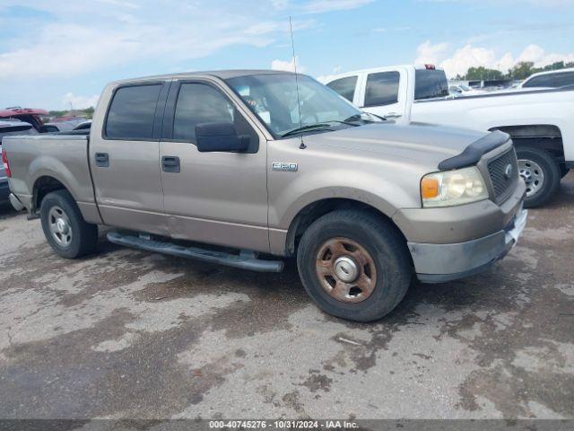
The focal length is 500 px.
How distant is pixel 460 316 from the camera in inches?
145

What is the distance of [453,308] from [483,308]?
0.72 ft

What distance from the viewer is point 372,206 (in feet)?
11.0

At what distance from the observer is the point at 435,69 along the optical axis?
8.55 meters

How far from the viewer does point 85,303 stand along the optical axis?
445 cm

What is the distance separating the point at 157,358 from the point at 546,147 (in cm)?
541

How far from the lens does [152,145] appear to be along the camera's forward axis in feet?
14.6

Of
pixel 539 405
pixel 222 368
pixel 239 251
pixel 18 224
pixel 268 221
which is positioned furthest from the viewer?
pixel 18 224

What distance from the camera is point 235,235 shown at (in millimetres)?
4113

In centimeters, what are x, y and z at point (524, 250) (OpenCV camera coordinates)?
(233, 35, 491)

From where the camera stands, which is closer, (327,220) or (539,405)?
(539,405)

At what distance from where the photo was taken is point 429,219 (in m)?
3.19

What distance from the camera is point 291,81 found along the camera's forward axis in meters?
4.66

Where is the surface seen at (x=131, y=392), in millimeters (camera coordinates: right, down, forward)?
(-950, 1082, 3057)

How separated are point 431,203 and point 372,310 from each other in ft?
2.90

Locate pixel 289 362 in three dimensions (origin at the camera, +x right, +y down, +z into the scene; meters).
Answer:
(0.01, 0.96, 3.26)

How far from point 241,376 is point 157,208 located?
1.97 meters

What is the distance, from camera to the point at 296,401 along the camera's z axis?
286 cm

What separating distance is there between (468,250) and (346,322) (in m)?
1.05

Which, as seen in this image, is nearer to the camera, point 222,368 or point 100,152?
point 222,368

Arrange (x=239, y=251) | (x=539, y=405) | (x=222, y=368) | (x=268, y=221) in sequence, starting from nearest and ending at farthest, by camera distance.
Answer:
(x=539, y=405), (x=222, y=368), (x=268, y=221), (x=239, y=251)

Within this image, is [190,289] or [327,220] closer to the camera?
[327,220]

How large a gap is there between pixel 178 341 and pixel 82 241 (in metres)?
2.47
